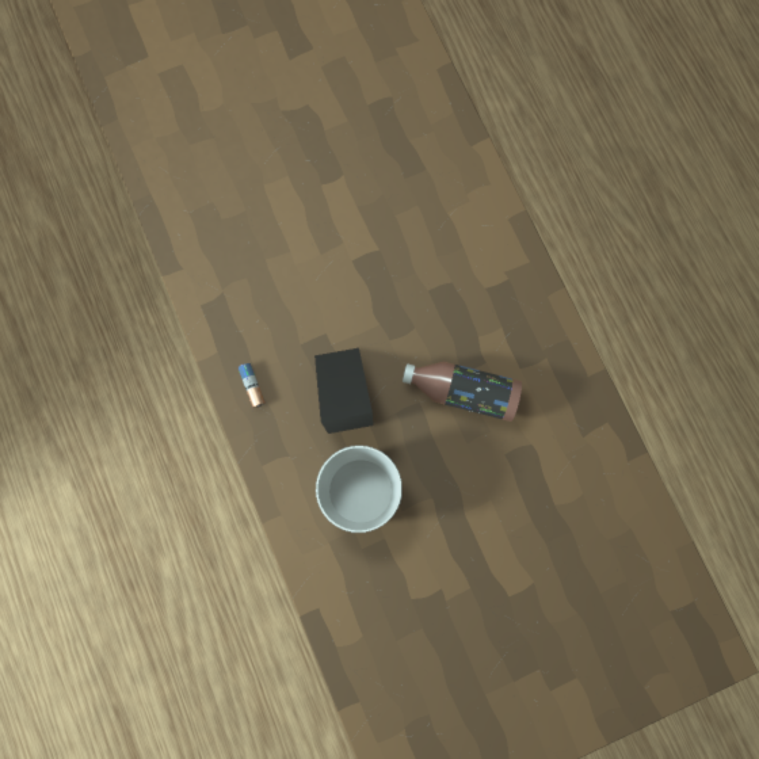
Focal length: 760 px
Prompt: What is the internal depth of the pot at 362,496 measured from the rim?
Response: 99mm

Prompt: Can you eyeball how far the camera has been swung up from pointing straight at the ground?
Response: 10 degrees

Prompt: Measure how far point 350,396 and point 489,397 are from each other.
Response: 217mm

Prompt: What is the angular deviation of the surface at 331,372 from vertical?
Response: 40 degrees

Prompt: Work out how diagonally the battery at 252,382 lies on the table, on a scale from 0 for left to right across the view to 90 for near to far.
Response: 68 degrees

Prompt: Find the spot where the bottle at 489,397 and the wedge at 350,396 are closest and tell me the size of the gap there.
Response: 57mm

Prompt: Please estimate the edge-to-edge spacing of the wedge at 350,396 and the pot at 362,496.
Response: 37mm

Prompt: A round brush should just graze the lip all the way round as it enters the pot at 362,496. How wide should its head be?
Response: 119mm

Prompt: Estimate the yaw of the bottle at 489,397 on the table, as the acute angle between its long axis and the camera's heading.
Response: 75 degrees

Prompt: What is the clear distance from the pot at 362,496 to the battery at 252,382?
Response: 153mm

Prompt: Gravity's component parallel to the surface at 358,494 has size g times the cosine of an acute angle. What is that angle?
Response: 90 degrees

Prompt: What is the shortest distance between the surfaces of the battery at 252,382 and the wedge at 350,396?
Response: 90mm

